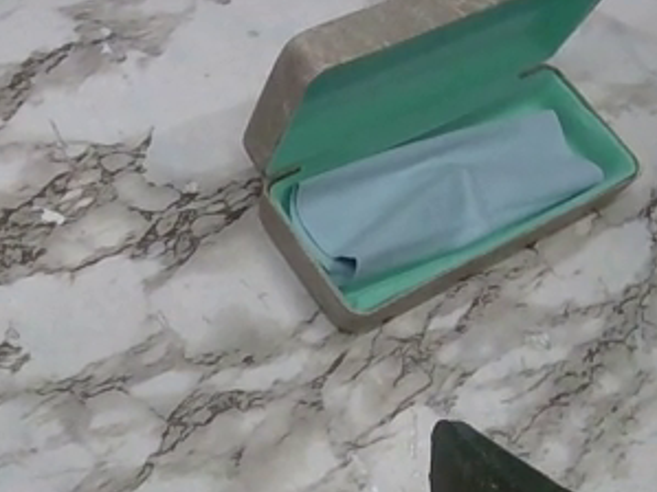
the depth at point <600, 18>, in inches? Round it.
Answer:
18
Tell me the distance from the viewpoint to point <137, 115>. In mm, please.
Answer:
350
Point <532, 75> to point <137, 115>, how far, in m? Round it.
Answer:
0.18
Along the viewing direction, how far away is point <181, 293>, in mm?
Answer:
314
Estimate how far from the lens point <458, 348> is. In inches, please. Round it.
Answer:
13
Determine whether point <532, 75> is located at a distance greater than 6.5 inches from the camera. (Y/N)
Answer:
Y
